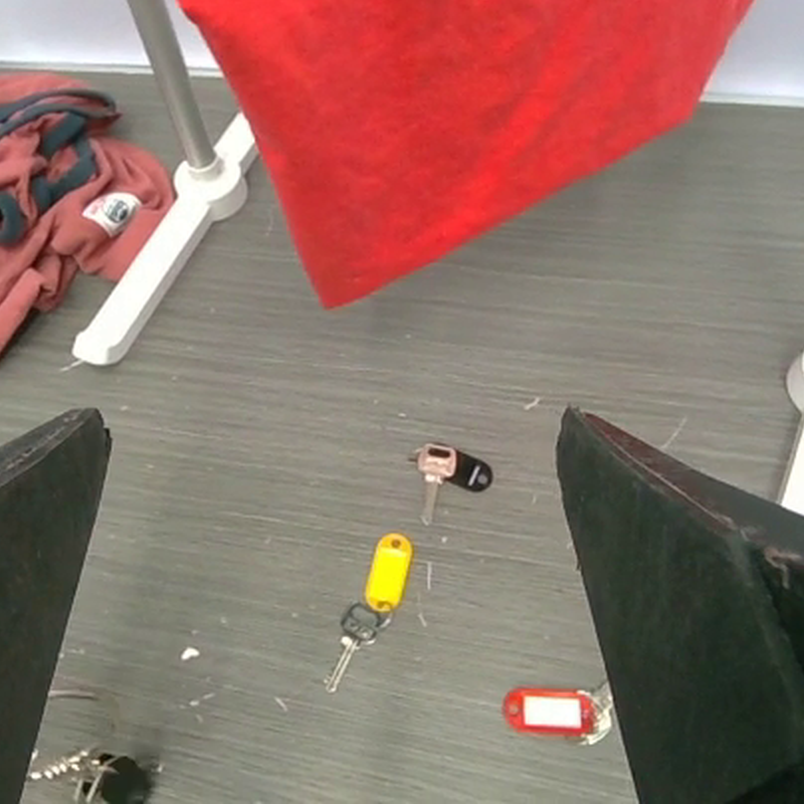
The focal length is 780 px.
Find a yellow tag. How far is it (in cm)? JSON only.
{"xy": [393, 560], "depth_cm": 48.3}
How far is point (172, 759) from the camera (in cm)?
44.2
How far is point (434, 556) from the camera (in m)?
0.485
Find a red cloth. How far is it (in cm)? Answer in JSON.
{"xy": [444, 28], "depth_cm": 32.8}
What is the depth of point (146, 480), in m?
0.539
